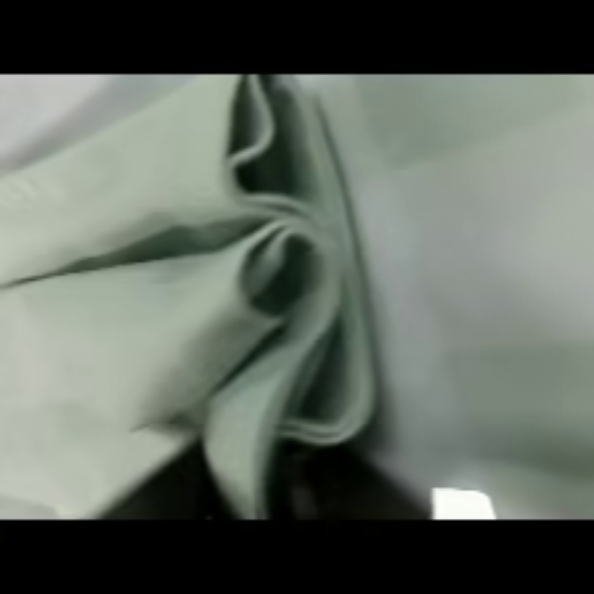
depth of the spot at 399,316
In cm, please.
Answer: Approx. 14 cm
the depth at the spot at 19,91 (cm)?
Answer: Approx. 21 cm
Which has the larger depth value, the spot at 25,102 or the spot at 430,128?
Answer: The spot at 25,102
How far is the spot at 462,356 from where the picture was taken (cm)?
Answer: Approx. 14 cm
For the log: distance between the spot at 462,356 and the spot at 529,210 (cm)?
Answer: Approx. 4 cm
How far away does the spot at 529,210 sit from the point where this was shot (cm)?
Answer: Approx. 11 cm
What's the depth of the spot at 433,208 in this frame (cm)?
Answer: Approx. 13 cm
